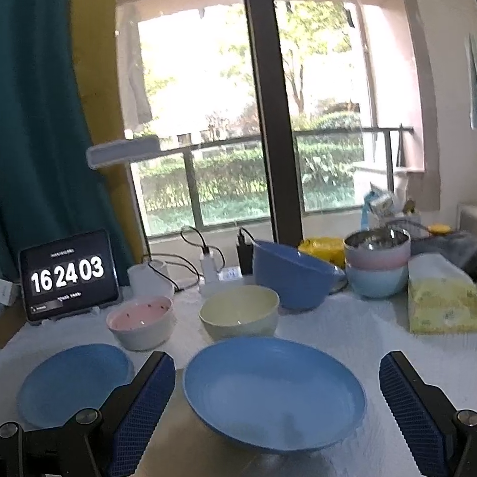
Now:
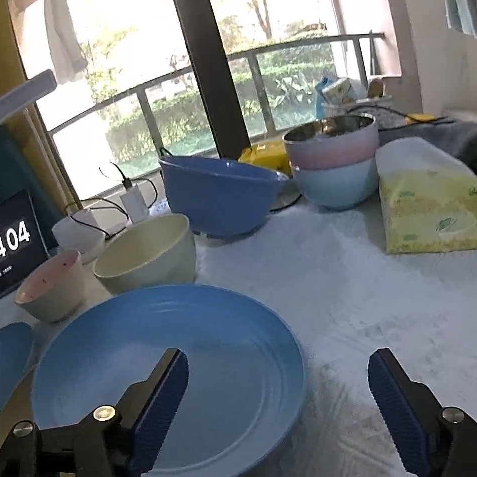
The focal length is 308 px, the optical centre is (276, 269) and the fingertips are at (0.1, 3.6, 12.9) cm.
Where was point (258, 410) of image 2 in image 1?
[337, 421]
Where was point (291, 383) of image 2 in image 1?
[356, 409]
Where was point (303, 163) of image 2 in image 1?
[357, 264]
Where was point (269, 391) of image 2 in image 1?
[344, 412]
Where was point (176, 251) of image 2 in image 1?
[271, 316]
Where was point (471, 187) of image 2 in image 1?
[469, 290]
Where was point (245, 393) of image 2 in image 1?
[328, 412]
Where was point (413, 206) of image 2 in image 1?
[430, 302]
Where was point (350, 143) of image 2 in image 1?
[392, 254]
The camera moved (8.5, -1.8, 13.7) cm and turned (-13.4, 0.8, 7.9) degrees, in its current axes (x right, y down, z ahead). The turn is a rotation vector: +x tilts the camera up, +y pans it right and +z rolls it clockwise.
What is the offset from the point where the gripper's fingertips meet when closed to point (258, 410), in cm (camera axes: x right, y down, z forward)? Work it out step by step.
Match in image 1: (337, 421)
Lens distortion: too large to triangulate
Estimated depth: about 17.8 cm
Right of the camera: about -1.1 cm
Down from the camera: about 8.8 cm
From the fingertips = (right, down, depth) - fingertips = (-1.1, 8.8, 17.8) - (0.1, 3.6, 12.9) = (-1.2, 5.2, 4.9) cm
Between the fingers? no
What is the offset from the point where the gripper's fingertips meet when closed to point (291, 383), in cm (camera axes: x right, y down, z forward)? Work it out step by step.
Match in image 1: (356, 409)
Lens distortion: too large to triangulate
Estimated depth: about 18.3 cm
Right of the camera: about 0.9 cm
Down from the camera: about 7.1 cm
From the fingertips = (right, down, depth) - fingertips = (0.9, 7.1, 18.3) - (0.1, 3.6, 12.9) = (0.8, 3.5, 5.4) cm
Between the fingers? no
